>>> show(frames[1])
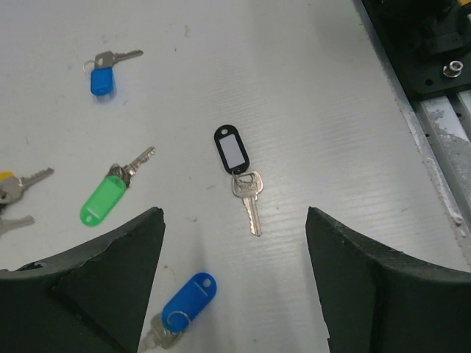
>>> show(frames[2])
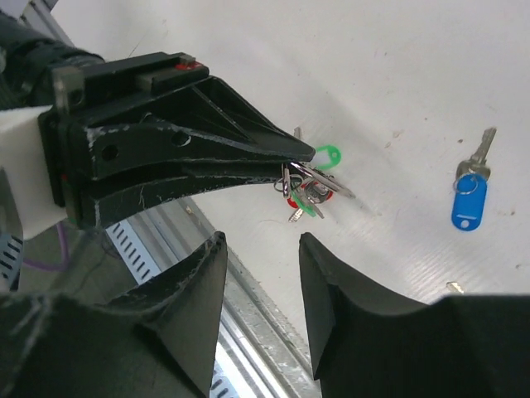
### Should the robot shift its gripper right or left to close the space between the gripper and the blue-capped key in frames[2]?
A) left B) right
B

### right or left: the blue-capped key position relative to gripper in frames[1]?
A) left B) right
A

